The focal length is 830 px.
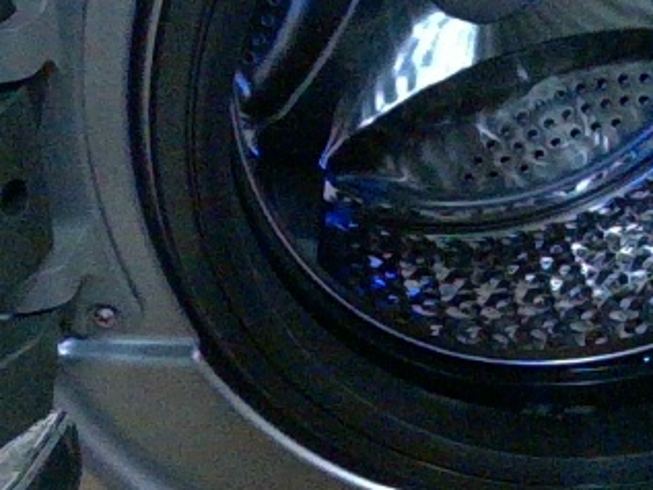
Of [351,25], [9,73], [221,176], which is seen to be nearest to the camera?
[9,73]

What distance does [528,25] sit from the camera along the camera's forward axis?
748 mm

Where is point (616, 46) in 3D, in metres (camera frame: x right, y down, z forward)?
(0.266, -0.182, 0.762)

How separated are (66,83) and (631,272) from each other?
1.525ft

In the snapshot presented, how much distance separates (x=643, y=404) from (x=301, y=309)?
8.19 inches

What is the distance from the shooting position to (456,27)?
2.443ft

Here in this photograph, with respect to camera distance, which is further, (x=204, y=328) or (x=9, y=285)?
(x=204, y=328)

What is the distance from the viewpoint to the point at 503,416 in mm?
428

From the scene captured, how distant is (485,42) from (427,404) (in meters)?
0.444

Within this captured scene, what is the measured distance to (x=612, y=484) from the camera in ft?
1.338

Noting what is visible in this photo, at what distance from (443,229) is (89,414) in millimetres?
428

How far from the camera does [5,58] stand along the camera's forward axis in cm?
25.1

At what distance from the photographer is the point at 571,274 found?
642 mm

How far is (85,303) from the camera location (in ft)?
1.077

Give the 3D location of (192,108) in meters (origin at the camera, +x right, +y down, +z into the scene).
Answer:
(-0.046, -0.047, 0.289)

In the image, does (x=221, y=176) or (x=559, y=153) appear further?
(x=559, y=153)

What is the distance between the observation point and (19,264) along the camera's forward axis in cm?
27.3

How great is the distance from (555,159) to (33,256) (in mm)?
579

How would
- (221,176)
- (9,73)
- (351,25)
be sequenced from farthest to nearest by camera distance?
(351,25)
(221,176)
(9,73)

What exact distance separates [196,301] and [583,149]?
53.1 cm

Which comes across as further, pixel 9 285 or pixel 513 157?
pixel 513 157

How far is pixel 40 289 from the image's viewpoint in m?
0.293

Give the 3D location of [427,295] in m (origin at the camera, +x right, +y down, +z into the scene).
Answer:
(0.076, 0.038, 0.619)
